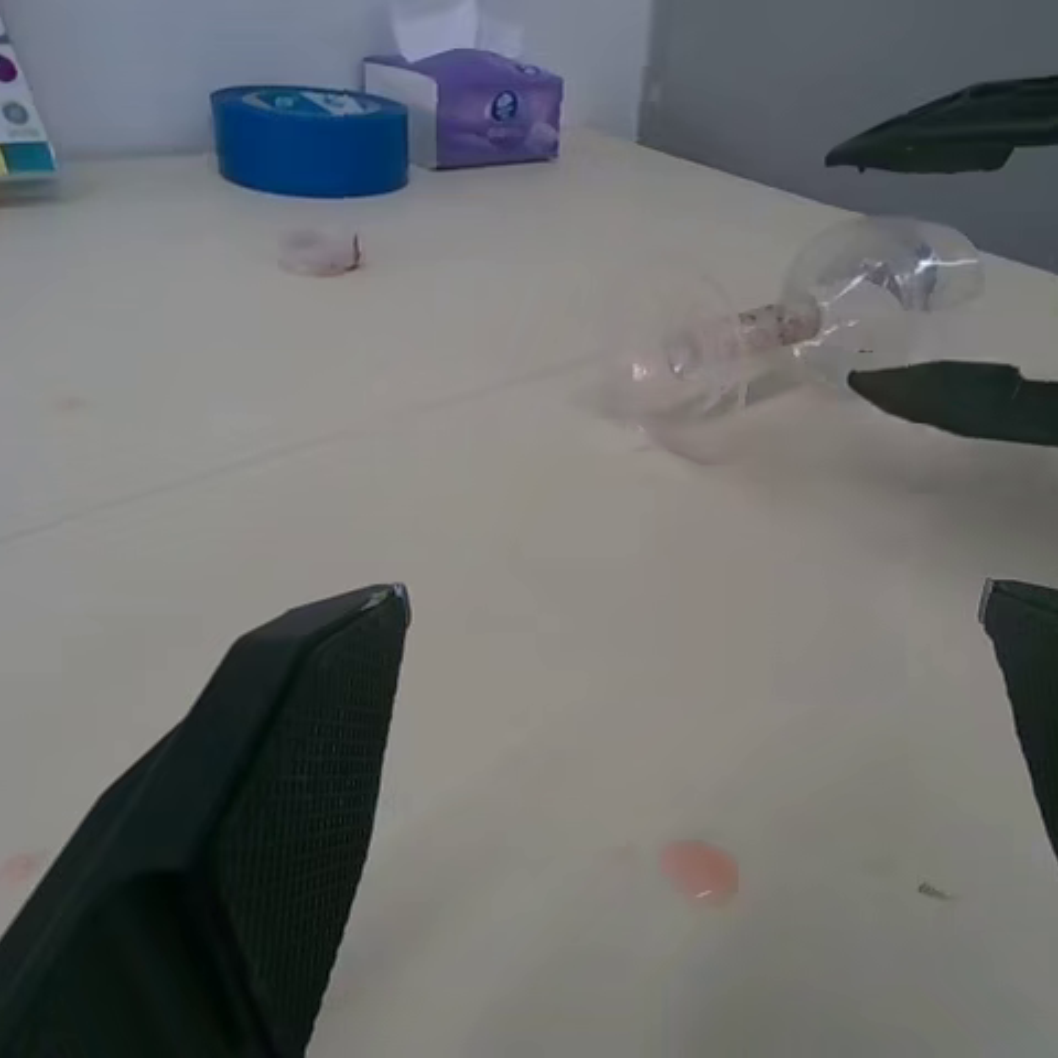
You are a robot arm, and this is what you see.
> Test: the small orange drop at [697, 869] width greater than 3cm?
No
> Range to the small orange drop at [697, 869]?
17.2cm
